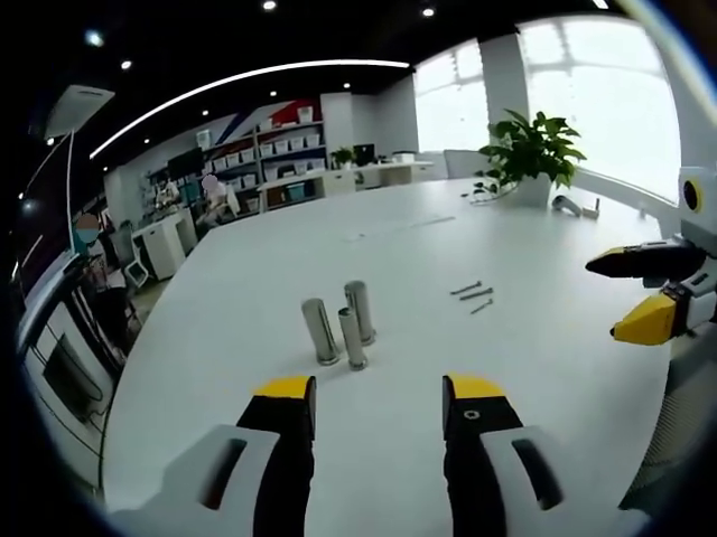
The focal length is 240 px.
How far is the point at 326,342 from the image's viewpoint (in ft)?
0.667

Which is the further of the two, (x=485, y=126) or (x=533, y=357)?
(x=485, y=126)

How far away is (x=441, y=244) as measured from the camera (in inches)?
17.25

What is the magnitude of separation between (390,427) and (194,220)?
429.7cm

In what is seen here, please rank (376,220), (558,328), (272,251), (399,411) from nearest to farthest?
(399,411)
(558,328)
(272,251)
(376,220)

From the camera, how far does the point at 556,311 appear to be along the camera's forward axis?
229mm

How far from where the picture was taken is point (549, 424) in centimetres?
11.8

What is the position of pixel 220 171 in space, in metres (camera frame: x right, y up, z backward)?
(-3.278, 2.210, -3.943)

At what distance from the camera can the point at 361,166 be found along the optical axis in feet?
10.799

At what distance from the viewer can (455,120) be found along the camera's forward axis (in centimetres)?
288.3

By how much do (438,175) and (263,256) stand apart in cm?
343.8

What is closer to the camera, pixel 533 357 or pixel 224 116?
pixel 533 357

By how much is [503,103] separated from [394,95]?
9.757ft

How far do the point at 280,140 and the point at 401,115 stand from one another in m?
2.584

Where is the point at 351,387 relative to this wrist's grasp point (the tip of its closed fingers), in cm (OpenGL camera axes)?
(-2.2, -3.8, -7.1)

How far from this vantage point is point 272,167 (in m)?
4.270

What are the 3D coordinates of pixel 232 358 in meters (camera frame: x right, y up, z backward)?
(-0.158, -0.094, -0.220)

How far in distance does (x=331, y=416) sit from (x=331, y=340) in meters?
0.070

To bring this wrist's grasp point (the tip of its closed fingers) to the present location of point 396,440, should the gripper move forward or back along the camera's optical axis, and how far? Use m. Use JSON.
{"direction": "forward", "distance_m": 0.024}

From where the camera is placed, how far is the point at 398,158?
135.99 inches

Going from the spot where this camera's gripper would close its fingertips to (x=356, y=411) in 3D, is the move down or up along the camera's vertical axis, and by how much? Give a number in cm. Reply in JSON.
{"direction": "down", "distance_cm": 5.0}

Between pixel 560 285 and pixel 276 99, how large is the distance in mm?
5862

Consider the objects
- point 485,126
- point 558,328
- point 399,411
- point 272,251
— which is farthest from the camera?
point 485,126

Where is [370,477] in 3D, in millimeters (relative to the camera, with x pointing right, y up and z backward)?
(-2, -135, -115)

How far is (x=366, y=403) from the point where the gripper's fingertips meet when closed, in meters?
0.073

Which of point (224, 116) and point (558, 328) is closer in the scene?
point (558, 328)

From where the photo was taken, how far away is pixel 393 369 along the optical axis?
201 mm
